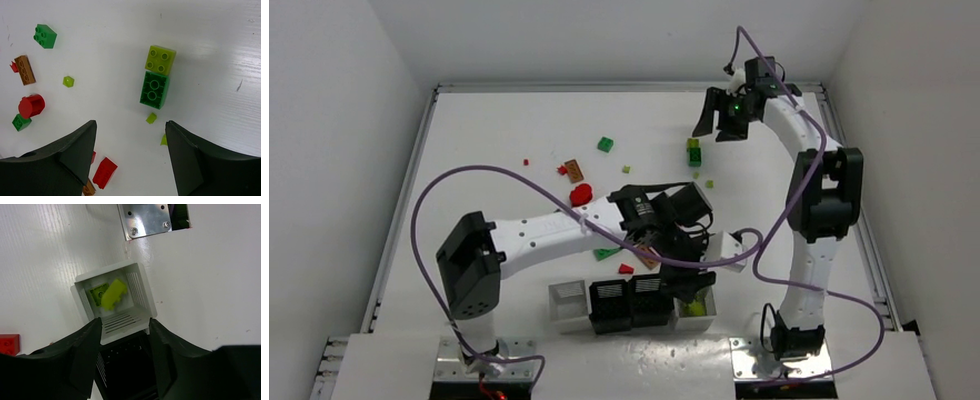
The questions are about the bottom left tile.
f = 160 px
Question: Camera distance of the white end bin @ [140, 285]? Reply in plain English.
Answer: Maybe 8.0 inches.

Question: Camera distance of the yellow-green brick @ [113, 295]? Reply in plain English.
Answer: Maybe 10.6 inches.

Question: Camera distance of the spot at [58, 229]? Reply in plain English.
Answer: Maybe 10.0 inches.

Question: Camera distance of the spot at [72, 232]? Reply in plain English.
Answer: Maybe 10.2 inches.

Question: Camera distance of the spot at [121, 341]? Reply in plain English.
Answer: Maybe 12.0 inches.

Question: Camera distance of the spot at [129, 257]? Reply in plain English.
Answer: Maybe 11.0 inches.

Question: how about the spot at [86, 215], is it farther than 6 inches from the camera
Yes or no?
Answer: Yes

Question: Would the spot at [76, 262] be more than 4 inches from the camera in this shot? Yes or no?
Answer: Yes

